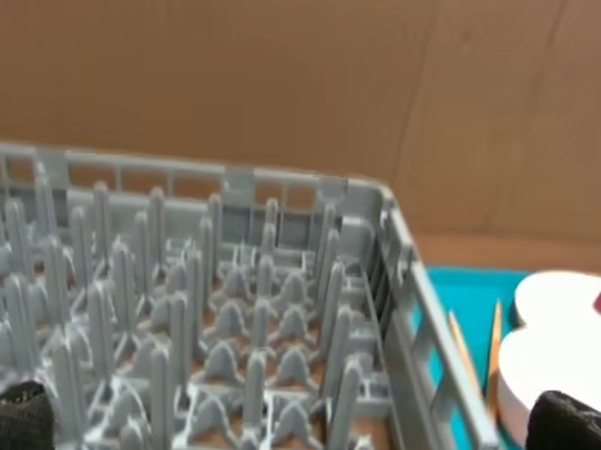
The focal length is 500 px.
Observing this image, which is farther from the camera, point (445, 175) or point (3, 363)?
point (445, 175)

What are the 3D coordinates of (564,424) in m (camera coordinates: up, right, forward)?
(-0.034, 0.045, 0.084)

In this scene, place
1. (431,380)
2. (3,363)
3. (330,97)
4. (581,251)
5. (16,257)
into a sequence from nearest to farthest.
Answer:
1. (431,380)
2. (3,363)
3. (16,257)
4. (330,97)
5. (581,251)

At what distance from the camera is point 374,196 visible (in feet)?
1.65

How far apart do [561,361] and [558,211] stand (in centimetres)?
35.2

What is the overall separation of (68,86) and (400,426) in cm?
50.1

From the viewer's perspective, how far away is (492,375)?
39.7cm

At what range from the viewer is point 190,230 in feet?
1.70

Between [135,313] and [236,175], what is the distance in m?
0.18

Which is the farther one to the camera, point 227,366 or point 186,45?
point 186,45

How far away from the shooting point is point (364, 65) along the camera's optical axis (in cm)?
56.3

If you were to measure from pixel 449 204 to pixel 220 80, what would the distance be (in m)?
0.33

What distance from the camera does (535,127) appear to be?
2.005 feet

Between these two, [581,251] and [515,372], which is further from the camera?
[581,251]

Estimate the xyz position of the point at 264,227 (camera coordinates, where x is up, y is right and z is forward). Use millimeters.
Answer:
(-2, -38, 527)

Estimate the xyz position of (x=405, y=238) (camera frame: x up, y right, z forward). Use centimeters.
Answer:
(-1.0, 8.4, 40.0)

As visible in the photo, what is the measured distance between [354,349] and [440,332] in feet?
0.45

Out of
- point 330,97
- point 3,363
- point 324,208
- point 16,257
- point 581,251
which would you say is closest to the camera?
point 3,363

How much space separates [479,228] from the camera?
67.3 cm

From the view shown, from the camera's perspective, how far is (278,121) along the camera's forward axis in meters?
0.59

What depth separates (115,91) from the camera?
22.34 inches

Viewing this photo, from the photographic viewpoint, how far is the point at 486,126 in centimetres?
60.7

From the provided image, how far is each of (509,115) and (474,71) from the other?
0.245ft
